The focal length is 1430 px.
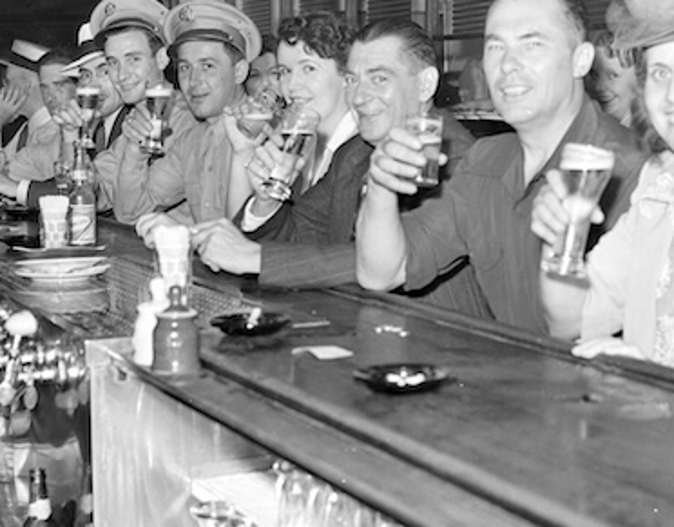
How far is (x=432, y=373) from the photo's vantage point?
1.93 metres

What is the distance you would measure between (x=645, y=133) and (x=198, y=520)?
1.06 meters

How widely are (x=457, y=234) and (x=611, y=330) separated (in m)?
0.57

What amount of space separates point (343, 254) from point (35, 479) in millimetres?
837

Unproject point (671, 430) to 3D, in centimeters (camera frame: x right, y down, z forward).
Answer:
(38, 19, 167)

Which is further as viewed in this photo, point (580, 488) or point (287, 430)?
point (287, 430)

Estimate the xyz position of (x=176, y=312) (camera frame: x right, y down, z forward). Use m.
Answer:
(-0.25, 0.08, 2.21)

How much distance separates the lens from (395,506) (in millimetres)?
1470

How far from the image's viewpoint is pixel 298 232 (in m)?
3.96

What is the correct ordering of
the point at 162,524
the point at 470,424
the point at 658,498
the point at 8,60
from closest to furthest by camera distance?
the point at 658,498 < the point at 470,424 < the point at 162,524 < the point at 8,60

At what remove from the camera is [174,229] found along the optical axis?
2313 mm

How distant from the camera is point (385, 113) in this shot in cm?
359

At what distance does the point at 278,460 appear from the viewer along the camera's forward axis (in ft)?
7.82

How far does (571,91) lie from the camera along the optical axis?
297 centimetres

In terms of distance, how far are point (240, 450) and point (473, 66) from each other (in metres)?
5.41

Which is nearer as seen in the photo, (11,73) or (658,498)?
(658,498)

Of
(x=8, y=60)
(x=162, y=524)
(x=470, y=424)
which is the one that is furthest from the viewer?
(x=8, y=60)

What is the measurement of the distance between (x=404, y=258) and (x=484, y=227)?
7.7 inches

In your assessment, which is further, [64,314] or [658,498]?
[64,314]

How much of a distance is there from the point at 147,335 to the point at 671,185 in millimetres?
911

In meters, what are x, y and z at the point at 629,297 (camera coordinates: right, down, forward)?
(0.50, 0.06, 2.49)

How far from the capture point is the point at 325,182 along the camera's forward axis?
155 inches

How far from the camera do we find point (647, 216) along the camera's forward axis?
247cm
